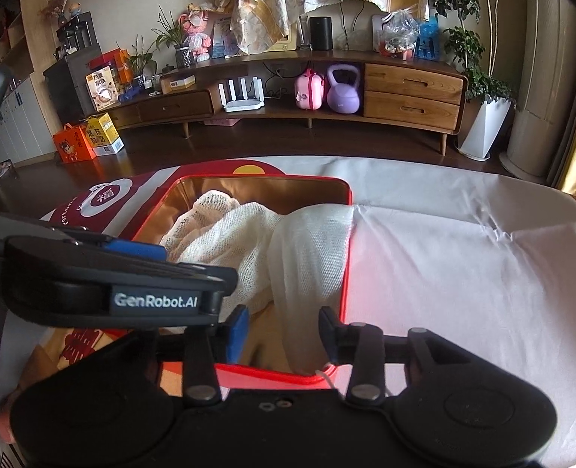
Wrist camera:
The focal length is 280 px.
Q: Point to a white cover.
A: (460, 261)
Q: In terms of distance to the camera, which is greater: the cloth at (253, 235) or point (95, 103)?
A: point (95, 103)
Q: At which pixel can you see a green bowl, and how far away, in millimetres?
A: green bowl not visible
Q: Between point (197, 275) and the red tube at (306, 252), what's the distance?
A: not in this picture
